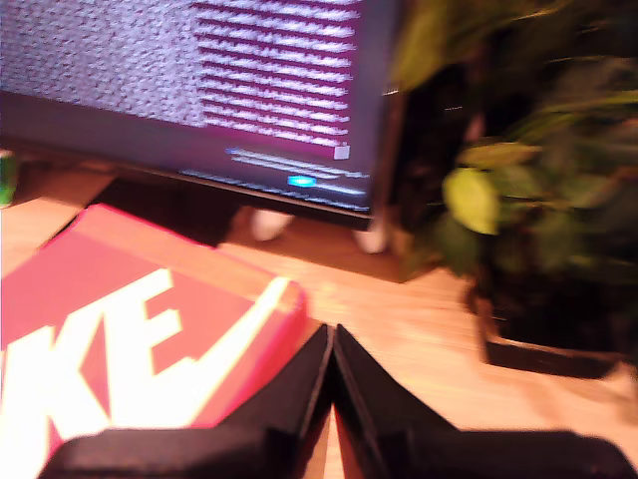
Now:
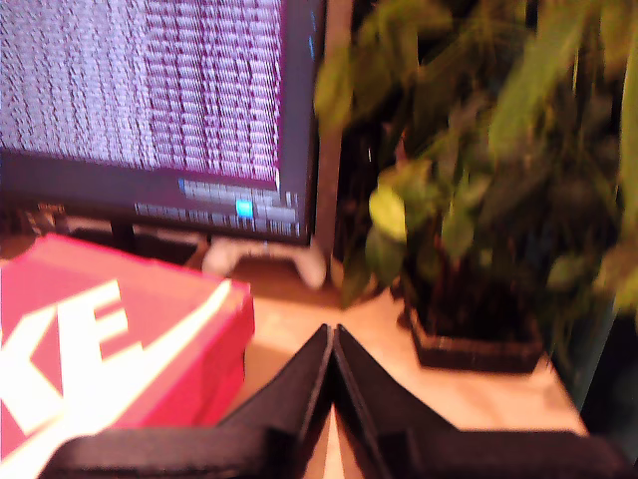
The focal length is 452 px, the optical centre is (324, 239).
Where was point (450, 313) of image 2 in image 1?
[521, 299]
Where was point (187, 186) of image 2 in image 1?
[237, 152]
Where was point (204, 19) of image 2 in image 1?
out of view
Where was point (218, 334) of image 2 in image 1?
[273, 344]
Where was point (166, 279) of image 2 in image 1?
[218, 268]
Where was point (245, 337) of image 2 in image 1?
[300, 332]
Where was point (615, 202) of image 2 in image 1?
out of view
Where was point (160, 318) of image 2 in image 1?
[212, 320]
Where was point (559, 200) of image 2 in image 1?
out of view
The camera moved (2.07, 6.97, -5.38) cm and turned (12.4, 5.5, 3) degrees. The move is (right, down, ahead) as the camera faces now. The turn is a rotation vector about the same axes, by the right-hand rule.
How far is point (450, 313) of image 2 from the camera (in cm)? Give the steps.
Match in image 1: (521, 299)
Lens distortion: small
Corrected for the turn = (521, 299) rotated by (-12.4, -5.5, -3) degrees = (485, 389)
Disparity in y = 389 - 313 = 76 px
Pixels from centre = 389 - 239 = 150 px
Depth = (focal length × move down - pixels from centre × move ahead) / disparity = (452 × 6.97 - 150 × (-5.38)) / 76 = (3150.44 - (-807)) / 76 = 3957.44 / 76 = 52.1 cm
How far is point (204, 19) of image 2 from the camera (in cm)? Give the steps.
Match in image 1: out of view, so can't triangulate
Depth ≈ 38.4 cm
